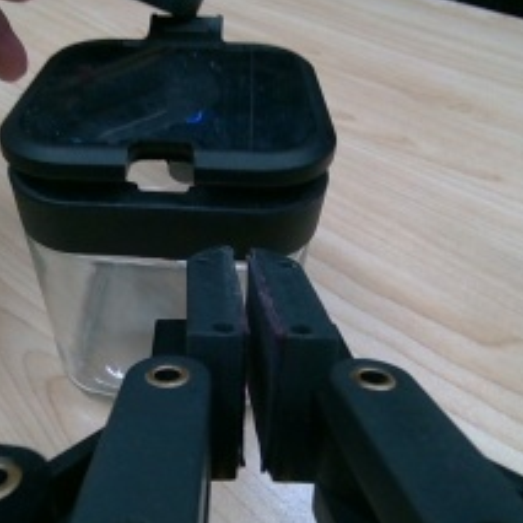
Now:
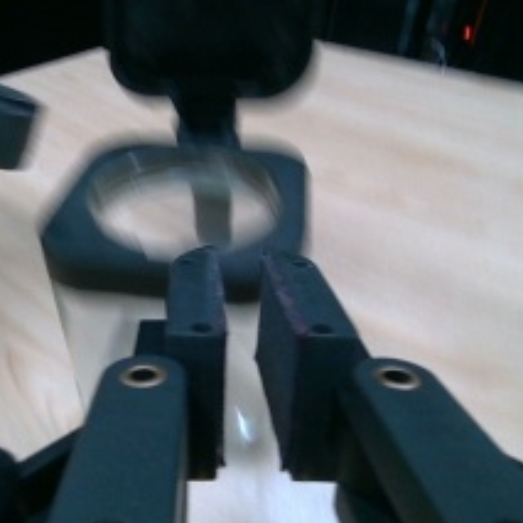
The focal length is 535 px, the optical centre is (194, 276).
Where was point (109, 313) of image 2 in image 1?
[88, 271]
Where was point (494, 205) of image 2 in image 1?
[513, 153]
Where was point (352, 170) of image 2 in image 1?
[360, 111]
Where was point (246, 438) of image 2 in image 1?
hidden
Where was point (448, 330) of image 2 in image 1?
[459, 290]
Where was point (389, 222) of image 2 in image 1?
[399, 169]
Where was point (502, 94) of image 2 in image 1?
out of view
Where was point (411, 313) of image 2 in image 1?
[420, 270]
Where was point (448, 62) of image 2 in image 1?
out of view
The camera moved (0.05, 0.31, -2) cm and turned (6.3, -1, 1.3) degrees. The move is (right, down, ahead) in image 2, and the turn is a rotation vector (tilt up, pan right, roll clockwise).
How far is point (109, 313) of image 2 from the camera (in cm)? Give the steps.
In image 1: (88, 271)
Lens distortion: small
Corrected for the turn = (88, 271) rotated by (-6.3, 1, -1.3) degrees = (98, 332)
Disparity in y = 332 − 313 = 19 px
Pixels from centre = 332 − 276 = 56 px
Depth = (focal length × move down − pixels from centre × move ahead) ÷ disparity = (535 × 0.31 − 56 × (-2)) ÷ 19 = (165.85 − (-112)) ÷ 19 = 277.85 ÷ 19 = 14.6 cm
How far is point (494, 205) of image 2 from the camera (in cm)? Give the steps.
In image 1: (513, 153)
Lens distortion: small
Corrected for the turn = (513, 153) rotated by (-6.3, 1, -1.3) degrees = (517, 206)
Disparity in x = 517 − 494 = 23 px
Pixels from centre = 517 − 194 = 323 px
Depth = (focal length × move right − pixels from centre × move ahead) ÷ disparity = (535 × 0.05 − 323 × (-2)) ÷ 23 = (26.75 − (-646)) ÷ 23 = 672.75 ÷ 23 = 29.2 cm
